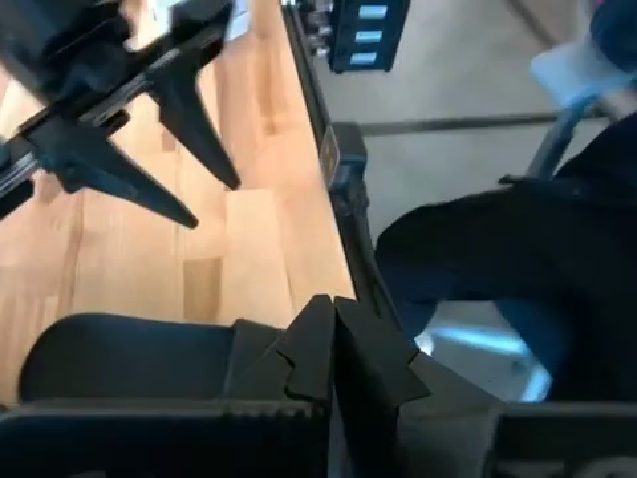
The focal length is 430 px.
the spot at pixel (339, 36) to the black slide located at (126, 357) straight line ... 65.0 cm.
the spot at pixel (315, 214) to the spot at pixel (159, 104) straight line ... 18.7 cm.
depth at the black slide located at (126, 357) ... 26.7 cm.
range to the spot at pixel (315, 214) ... 38.7 cm.
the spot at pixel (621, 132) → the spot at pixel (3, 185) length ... 62.9 cm.
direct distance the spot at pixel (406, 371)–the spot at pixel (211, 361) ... 24.4 cm.
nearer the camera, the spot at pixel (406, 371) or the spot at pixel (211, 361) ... The spot at pixel (406, 371).
